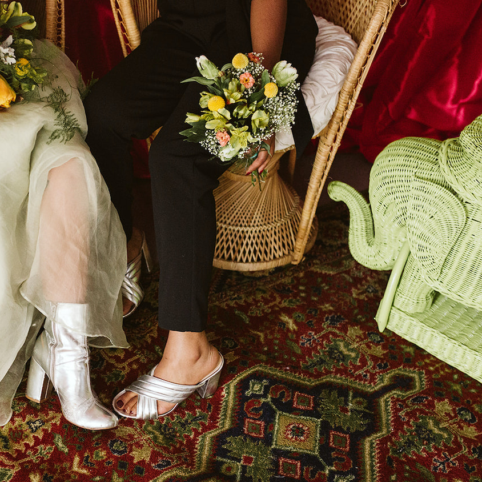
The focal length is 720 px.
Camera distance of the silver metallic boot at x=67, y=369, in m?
From where the picture was taken, the silver metallic boot at x=67, y=369 is about 1.39 m away.
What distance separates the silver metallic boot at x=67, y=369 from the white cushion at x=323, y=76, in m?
The distance separating the silver metallic boot at x=67, y=369 and the white cushion at x=323, y=76 is roughly 0.78 m.
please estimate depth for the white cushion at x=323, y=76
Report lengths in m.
The white cushion at x=323, y=76 sits 1.46 m from the camera.
